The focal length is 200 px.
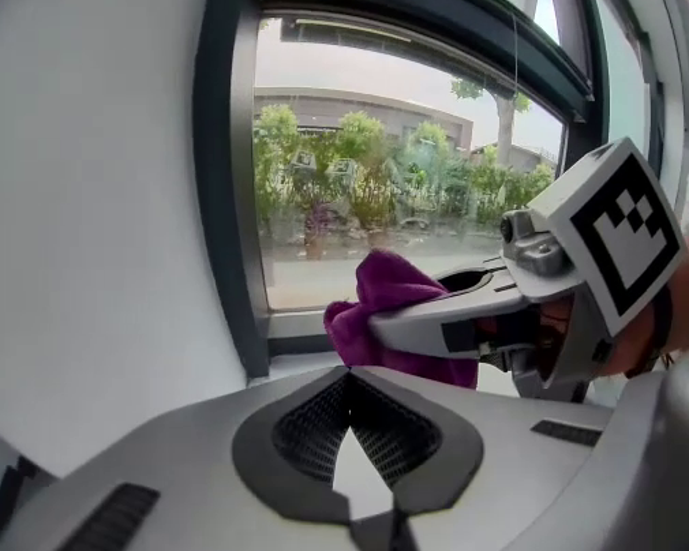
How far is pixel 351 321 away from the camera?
0.144 metres

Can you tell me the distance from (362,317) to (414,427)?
85mm

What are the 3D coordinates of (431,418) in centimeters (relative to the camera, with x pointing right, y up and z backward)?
(2.9, -4.9, -5.9)

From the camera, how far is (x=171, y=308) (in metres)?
0.159

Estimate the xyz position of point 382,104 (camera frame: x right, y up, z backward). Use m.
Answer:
(0.075, 0.338, -0.330)

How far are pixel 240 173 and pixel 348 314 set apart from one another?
22.8cm

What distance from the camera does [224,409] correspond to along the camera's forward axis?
6.3 centimetres

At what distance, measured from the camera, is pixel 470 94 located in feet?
1.108

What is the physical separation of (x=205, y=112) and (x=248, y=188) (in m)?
0.128

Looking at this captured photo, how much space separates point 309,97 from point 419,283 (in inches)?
15.18

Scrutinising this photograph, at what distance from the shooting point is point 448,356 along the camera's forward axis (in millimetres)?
106

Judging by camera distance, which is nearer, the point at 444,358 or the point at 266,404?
the point at 266,404

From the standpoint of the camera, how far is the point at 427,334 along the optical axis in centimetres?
11.0

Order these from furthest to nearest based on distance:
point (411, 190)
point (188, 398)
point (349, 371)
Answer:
1. point (411, 190)
2. point (188, 398)
3. point (349, 371)

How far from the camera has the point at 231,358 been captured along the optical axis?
0.955 feet

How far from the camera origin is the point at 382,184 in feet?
1.307

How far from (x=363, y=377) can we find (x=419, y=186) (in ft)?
1.415

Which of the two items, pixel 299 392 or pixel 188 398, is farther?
pixel 188 398

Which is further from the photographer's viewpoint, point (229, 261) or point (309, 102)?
point (309, 102)

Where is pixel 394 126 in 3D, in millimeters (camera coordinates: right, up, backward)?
(101, 301, -352)

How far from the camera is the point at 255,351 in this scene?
327 mm

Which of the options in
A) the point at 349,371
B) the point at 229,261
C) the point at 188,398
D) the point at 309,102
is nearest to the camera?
the point at 349,371

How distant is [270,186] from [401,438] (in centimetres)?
39.7
